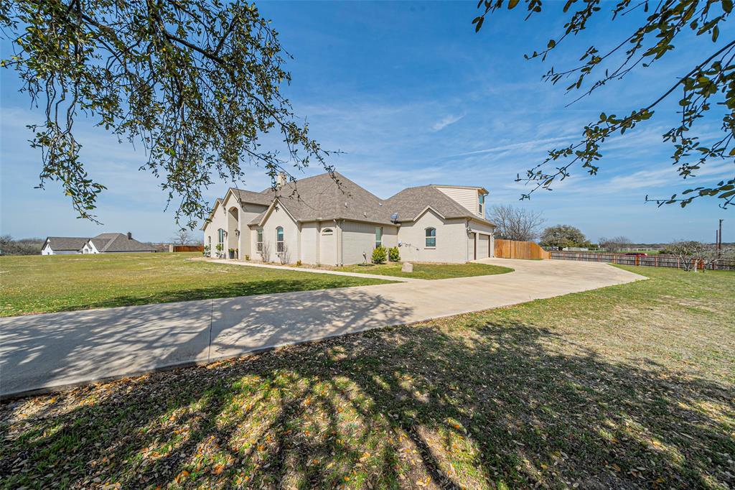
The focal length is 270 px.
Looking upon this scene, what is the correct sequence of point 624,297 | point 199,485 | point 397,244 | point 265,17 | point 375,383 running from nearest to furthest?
point 199,485, point 375,383, point 265,17, point 624,297, point 397,244

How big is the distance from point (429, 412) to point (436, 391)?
36 centimetres

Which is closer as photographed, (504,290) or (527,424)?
(527,424)

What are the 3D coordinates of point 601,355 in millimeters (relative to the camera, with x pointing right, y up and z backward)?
(3661, -1721, -4141)

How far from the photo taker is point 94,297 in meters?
7.41

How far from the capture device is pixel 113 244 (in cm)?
4875

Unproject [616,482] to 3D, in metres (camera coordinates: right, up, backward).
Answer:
(1.80, -1.72, -1.92)

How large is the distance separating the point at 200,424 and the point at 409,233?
2020cm

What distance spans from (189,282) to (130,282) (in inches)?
90.1

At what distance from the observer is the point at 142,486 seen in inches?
72.9

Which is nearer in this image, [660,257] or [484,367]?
[484,367]

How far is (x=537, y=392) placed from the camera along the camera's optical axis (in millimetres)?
3049

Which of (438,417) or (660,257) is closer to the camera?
(438,417)

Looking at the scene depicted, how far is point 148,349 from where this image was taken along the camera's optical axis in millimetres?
3969

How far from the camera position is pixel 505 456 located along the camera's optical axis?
2.15m

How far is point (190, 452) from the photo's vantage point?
216 centimetres

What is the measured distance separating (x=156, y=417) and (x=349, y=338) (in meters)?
2.70

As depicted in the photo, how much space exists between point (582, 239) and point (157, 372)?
57.0 meters

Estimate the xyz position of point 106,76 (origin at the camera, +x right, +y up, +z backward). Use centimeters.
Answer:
(-373, 240, -379)

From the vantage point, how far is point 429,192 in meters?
23.6

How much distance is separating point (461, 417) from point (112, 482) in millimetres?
2824

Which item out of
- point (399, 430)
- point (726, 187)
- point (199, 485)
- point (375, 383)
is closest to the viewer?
point (726, 187)

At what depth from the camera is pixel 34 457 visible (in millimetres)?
2086
